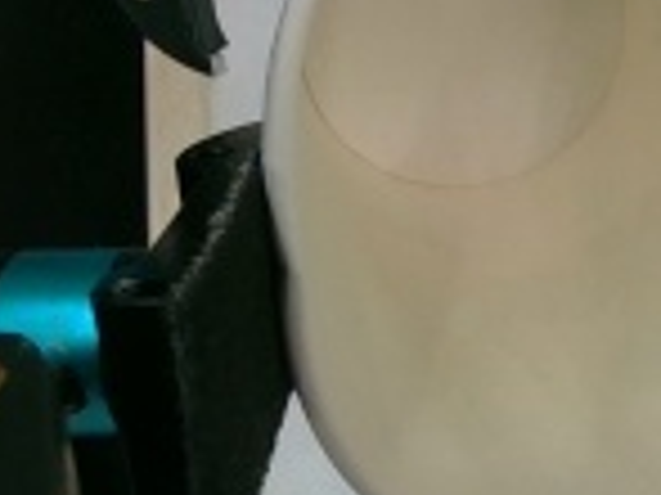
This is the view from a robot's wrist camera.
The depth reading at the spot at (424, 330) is 12.1 cm.
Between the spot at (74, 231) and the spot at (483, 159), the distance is 23.2 cm.
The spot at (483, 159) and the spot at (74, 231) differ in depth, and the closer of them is the spot at (483, 159).
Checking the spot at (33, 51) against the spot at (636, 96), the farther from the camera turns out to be the spot at (33, 51).
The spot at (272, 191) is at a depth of 9.3 cm.
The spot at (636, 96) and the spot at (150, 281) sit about 8.6 cm from each other.
